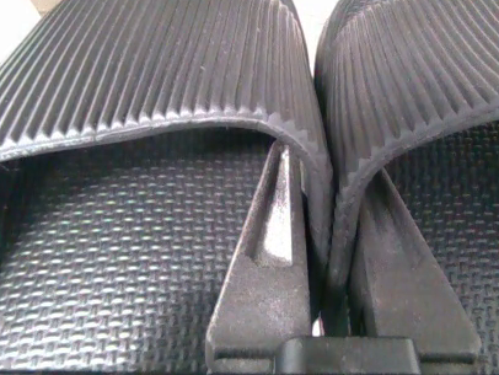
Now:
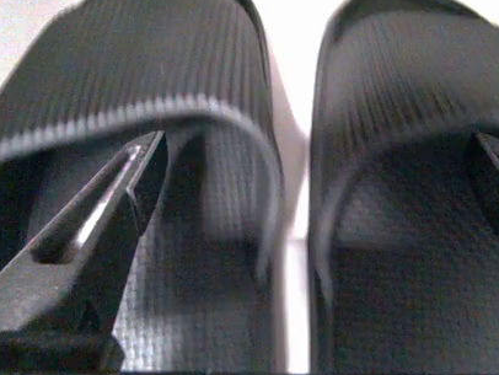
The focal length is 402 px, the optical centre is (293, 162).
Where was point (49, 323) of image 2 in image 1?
on the gripper
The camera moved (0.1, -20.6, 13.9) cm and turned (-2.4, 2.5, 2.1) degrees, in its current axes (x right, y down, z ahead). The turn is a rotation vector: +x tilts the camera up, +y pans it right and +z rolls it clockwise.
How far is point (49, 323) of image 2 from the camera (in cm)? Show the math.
In image 1: it moves with the camera, so can't triangulate
Depth by eye ≈ 6.7 cm
